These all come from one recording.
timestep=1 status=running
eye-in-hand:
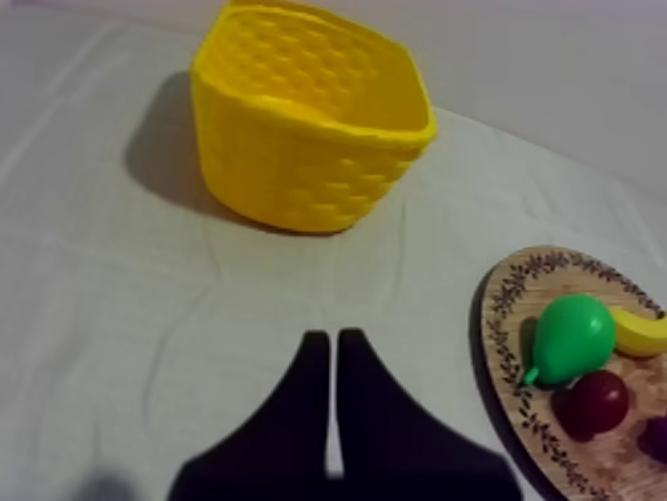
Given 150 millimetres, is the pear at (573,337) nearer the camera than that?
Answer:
Nope.
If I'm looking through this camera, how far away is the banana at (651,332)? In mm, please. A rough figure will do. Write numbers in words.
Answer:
Four hundred thirty-seven millimetres.
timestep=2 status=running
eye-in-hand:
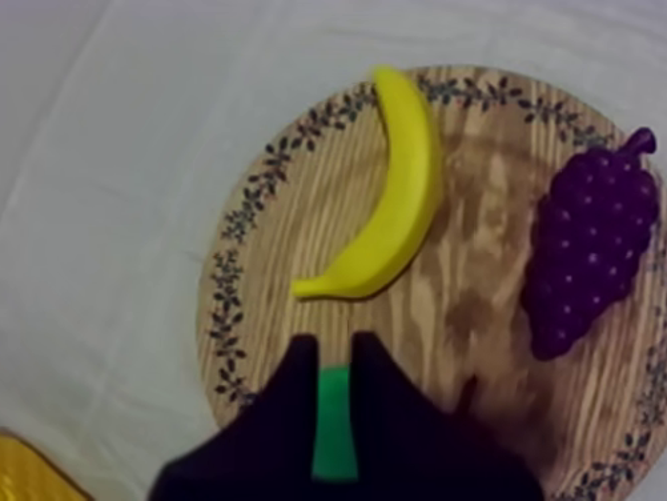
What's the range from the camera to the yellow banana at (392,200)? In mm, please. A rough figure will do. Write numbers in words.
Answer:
Three hundred six millimetres.
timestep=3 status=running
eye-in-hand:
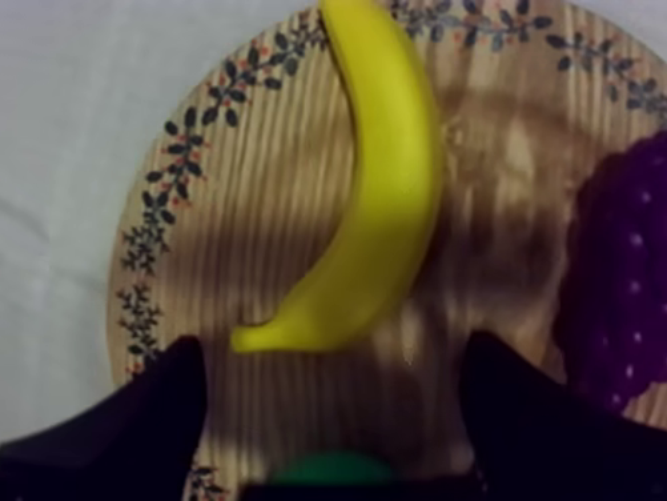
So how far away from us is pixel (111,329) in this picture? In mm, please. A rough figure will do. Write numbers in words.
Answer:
Two hundred thirty-four millimetres.
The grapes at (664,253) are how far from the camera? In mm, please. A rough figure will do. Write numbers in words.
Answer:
One hundred sixty millimetres.
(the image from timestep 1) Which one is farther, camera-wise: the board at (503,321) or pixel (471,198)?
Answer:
Pixel (471,198).
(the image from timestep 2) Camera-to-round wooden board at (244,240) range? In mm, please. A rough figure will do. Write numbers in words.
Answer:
Three hundred forty-six millimetres.
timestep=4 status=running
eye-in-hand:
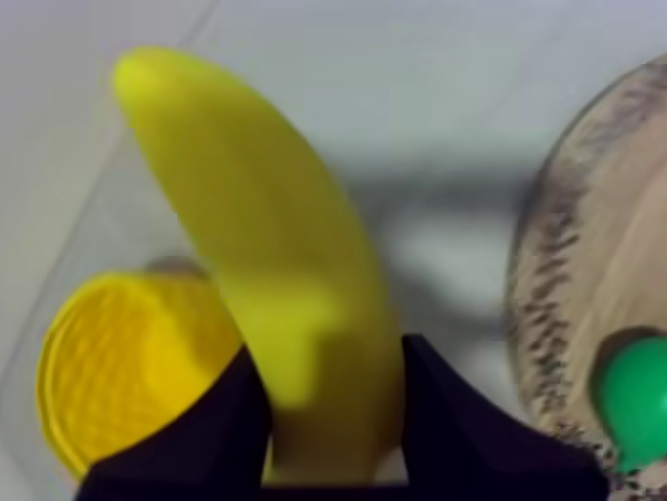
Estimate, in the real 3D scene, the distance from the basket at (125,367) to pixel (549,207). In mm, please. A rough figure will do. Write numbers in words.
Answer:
Three hundred forty-three millimetres.
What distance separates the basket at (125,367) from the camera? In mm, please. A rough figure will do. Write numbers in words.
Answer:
Three hundred ninety-seven millimetres.
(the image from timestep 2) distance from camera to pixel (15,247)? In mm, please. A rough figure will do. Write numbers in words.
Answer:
Four hundred fourteen millimetres.
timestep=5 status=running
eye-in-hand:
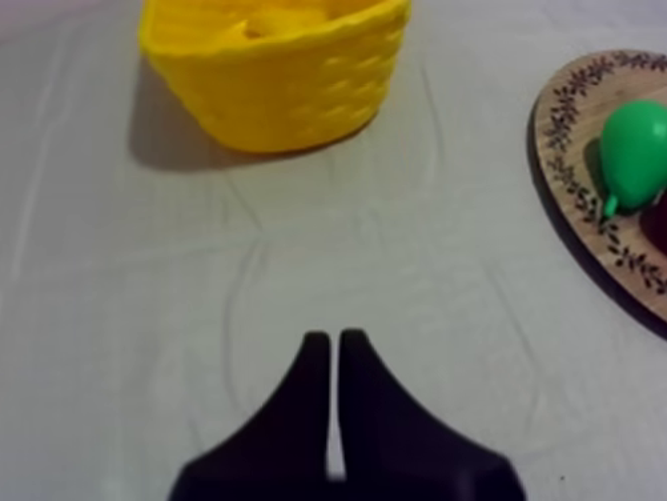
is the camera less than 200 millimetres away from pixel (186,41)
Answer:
Nope.
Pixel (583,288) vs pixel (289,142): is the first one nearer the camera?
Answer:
Yep.
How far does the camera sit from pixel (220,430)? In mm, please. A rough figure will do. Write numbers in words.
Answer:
Two hundred seventy-one millimetres.
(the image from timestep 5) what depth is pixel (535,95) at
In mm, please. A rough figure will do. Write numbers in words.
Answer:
Four hundred twelve millimetres.
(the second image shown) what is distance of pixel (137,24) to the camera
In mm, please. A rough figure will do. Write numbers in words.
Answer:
Four hundred thirty-three millimetres.
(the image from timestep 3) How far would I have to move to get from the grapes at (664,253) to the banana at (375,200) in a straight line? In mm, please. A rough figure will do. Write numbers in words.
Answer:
One hundred thirteen millimetres.
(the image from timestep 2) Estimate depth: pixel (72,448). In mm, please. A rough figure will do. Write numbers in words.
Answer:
Three hundred fifty-seven millimetres.
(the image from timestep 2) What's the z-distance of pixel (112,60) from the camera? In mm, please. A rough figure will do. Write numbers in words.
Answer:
Four hundred thirty millimetres.
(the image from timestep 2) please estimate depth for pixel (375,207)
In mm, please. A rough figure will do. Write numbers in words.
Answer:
Three hundred thirty-six millimetres.
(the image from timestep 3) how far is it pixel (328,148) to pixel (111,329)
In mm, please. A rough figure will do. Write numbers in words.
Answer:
One hundred thirty-six millimetres.
